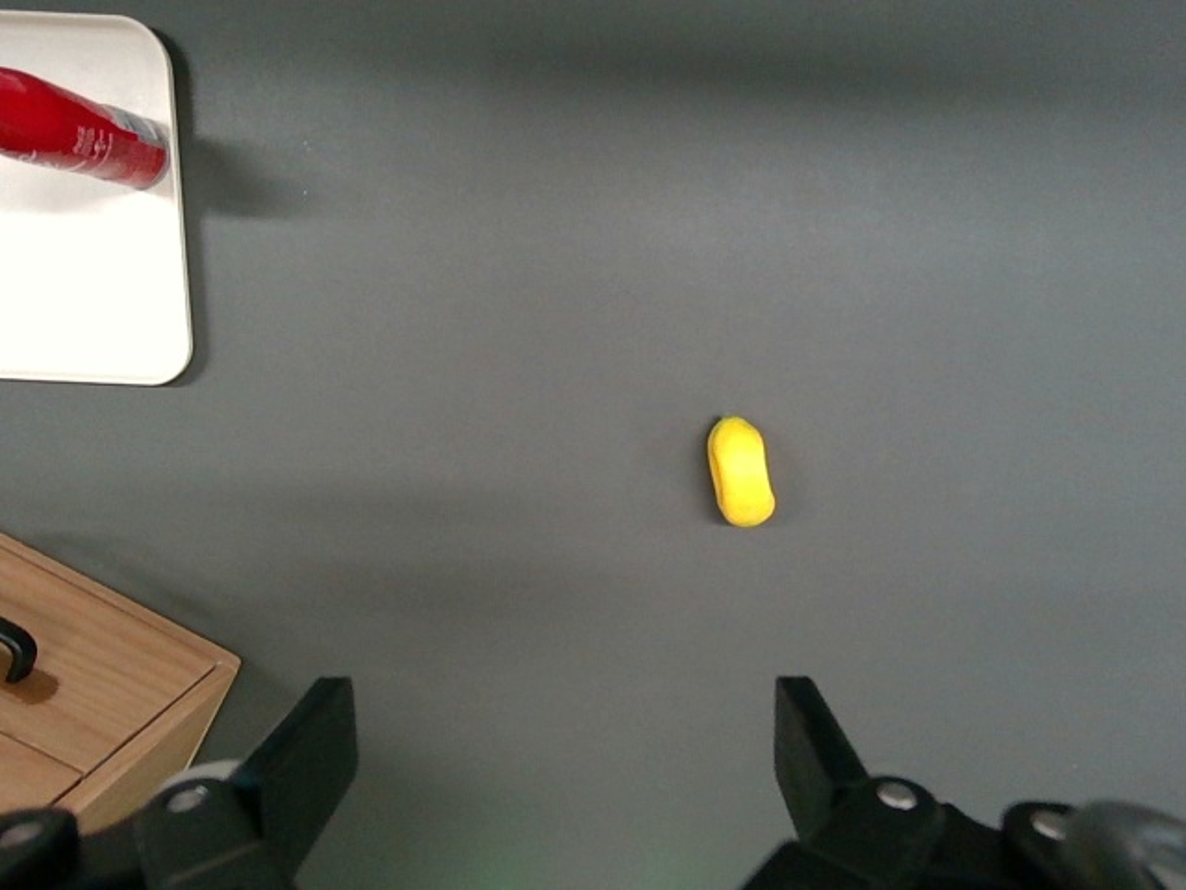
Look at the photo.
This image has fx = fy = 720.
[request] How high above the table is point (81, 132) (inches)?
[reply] 3.5 inches
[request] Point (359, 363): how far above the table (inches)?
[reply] 0.0 inches
